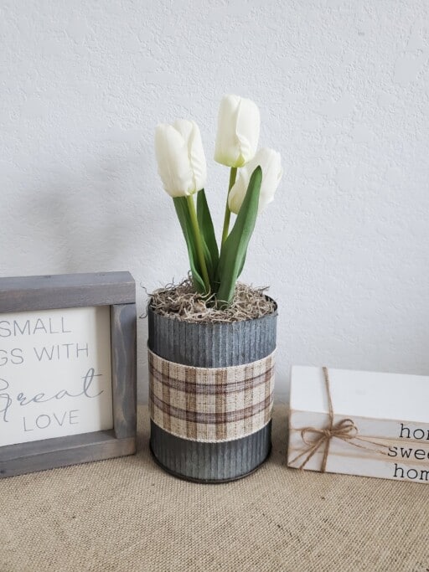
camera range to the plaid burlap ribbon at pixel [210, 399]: 60.6cm
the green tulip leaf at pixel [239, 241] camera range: 59.4cm
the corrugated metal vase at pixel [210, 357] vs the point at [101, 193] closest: the corrugated metal vase at pixel [210, 357]
